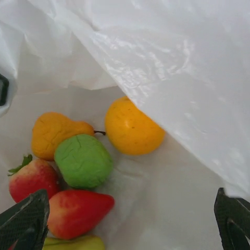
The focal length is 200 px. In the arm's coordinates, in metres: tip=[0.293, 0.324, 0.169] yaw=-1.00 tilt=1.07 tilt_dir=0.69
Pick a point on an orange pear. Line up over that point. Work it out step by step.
Orange pear: at (55, 134)
Spot straight below the gripper: (161, 237)
Error right in the image ≈ -0.118 m
Error up in the image ≈ 0.112 m
Image right, in the arm's axes = (cos(yaw), sin(yaw)) = (cos(-1.00), sin(-1.00)) = (0.540, -0.841)
Image up, in the arm's axes = (-sin(yaw), cos(yaw)) = (0.841, 0.540)
Move = error right × image right + error up × image up = -0.118 × (0.540, -0.841) + 0.112 × (0.841, 0.540) = (0.030, 0.160) m
Target = tip + move = (0.293, 0.324) + (0.030, 0.160) = (0.323, 0.484) m
Distance to move = √(0.030² + 0.160²) = 0.163 m
Lined up to begin with (within 0.02 m)? 0.163 ≥ 0.02, so no
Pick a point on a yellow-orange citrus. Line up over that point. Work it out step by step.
Yellow-orange citrus: at (132, 127)
Spot straight below the gripper: (161, 237)
Error right in the image ≈ -0.017 m
Error up in the image ≈ 0.103 m
Image right, in the arm's axes = (cos(yaw), sin(yaw)) = (cos(-1.00), sin(-1.00)) = (0.540, -0.841)
Image up, in the arm's axes = (-sin(yaw), cos(yaw)) = (0.841, 0.540)
Move = error right × image right + error up × image up = -0.017 × (0.540, -0.841) + 0.103 × (0.841, 0.540) = (0.077, 0.070) m
Target = tip + move = (0.293, 0.324) + (0.077, 0.070) = (0.370, 0.394) m
Distance to move = √(0.077² + 0.070²) = 0.104 m
Lined up to begin with (within 0.02 m)? 0.104 ≥ 0.02, so no
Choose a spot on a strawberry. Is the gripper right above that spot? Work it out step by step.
Strawberry: at (79, 211)
Spot straight below the gripper: (161, 237)
Error right in the image ≈ -0.075 m
Error up in the image ≈ 0.020 m
Image right, in the arm's axes = (cos(yaw), sin(yaw)) = (cos(-1.00), sin(-1.00)) = (0.540, -0.841)
Image up, in the arm's axes = (-sin(yaw), cos(yaw)) = (0.841, 0.540)
Move = error right × image right + error up × image up = -0.075 × (0.540, -0.841) + 0.020 × (0.841, 0.540) = (-0.024, 0.074) m
Target = tip + move = (0.293, 0.324) + (-0.024, 0.074) = (0.269, 0.398) m
Distance to move = √((-0.024)² + 0.074²) = 0.078 m
Lined up (within 0.02 m)? 0.078 ≥ 0.02, so no
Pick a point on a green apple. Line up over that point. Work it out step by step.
Green apple: at (83, 161)
Spot straight below the gripper: (161, 237)
Error right in the image ≈ -0.074 m
Error up in the image ≈ 0.070 m
Image right, in the arm's axes = (cos(yaw), sin(yaw)) = (cos(-1.00), sin(-1.00)) = (0.540, -0.841)
Image up, in the arm's axes = (-sin(yaw), cos(yaw)) = (0.841, 0.540)
Move = error right × image right + error up × image up = -0.074 × (0.540, -0.841) + 0.070 × (0.841, 0.540) = (0.019, 0.100) m
Target = tip + move = (0.293, 0.324) + (0.019, 0.100) = (0.312, 0.424) m
Distance to move = √(0.019² + 0.100²) = 0.102 m
Lined up to begin with (within 0.02 m)? 0.102 ≥ 0.02, so no
